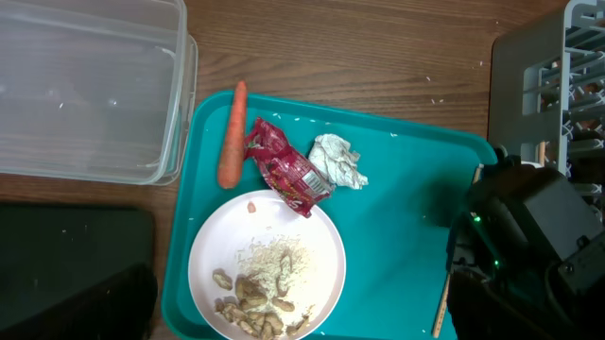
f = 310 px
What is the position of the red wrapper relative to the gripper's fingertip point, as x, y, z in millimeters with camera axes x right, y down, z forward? (-11, -25, 277)
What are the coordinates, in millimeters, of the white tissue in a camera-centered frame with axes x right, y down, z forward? (36, -13, 364)
